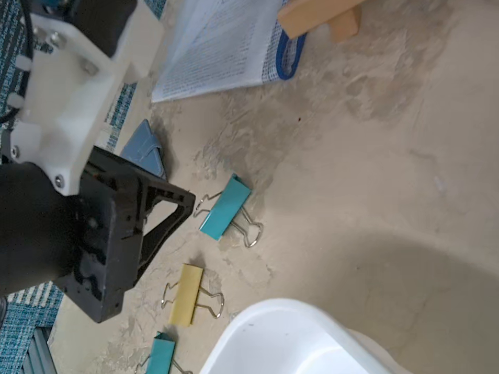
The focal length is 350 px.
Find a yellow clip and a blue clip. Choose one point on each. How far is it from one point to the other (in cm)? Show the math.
Yellow clip: pixel (190, 281), depth ≈ 31.6 cm
Blue clip: pixel (222, 216), depth ≈ 30.1 cm
Difference across the image ≈ 6.0 cm
Depth difference = 31.6 − 30.1 = 1.5 cm
Distance = √(difference across the image² + depth difference²) = √(6.0² + 1.5²) = 6.2 cm
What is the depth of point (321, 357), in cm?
21.6
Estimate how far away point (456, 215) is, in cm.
18.0
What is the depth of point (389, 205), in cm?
20.7
